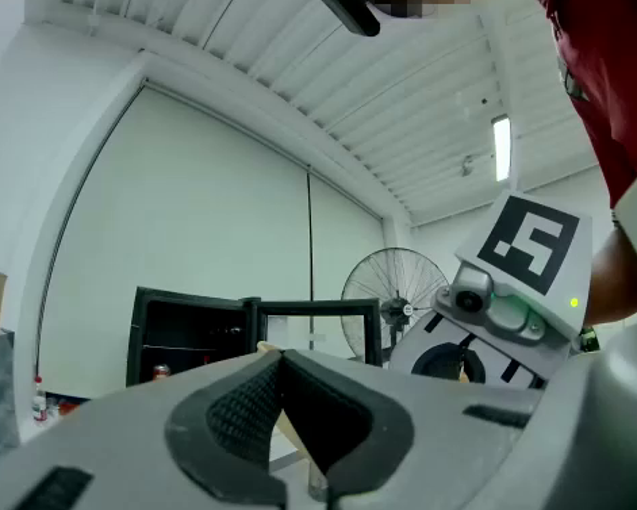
Is the surface at [133, 330] out past 20 cm from the camera? (yes/no)
Answer: yes
The surface at [104, 386] is how far from the camera? Round it.
Answer: about 54 cm
What distance is the surface at [406, 184] from the camera at? Round it.
Answer: about 291 cm
Please tell me the depth of the surface at [352, 118] as seen from the camera. Round it.
Answer: about 190 cm
Where along the depth axis is the surface at [286, 96], counting from the camera? Round it.
Answer: about 164 cm
